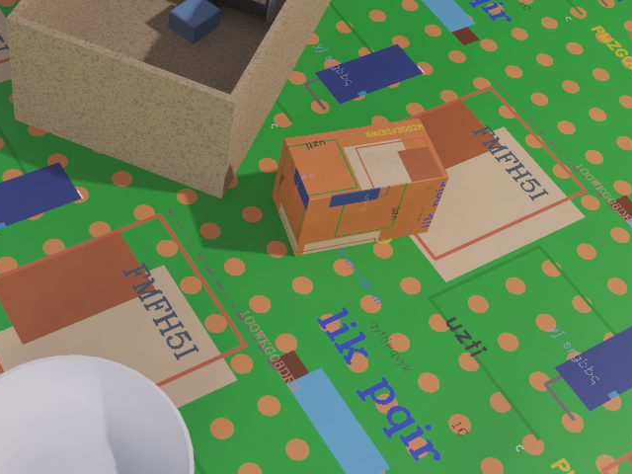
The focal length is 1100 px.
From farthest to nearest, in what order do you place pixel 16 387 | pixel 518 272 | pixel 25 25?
1. pixel 518 272
2. pixel 25 25
3. pixel 16 387

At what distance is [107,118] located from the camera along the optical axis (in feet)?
3.039

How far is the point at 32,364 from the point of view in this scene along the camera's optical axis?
77.5 cm

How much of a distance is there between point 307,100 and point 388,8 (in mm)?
166

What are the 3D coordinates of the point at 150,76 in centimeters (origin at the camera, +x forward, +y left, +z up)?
(86.9, 13.1, 12.7)

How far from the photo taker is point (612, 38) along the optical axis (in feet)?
3.820

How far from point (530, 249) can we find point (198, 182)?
0.974 feet

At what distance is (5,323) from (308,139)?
28.4 centimetres

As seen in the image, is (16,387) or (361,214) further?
(361,214)

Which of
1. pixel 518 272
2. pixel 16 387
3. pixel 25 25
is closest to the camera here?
pixel 16 387

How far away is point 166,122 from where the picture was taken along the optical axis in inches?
35.59

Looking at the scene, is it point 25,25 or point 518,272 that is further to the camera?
point 518,272

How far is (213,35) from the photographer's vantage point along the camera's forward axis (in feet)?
3.511

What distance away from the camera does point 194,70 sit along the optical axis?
1037 mm

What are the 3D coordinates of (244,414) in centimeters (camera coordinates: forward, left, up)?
(83.2, 5.4, -13.4)

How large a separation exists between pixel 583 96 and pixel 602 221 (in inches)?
6.26

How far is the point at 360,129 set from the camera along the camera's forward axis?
922 mm

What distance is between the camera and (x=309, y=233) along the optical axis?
0.907m

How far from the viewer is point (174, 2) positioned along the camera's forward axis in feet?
3.574

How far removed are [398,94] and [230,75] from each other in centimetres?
16.3

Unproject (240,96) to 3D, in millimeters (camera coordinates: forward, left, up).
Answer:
(868, 60, 111)

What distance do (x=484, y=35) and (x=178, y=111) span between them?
1.285ft
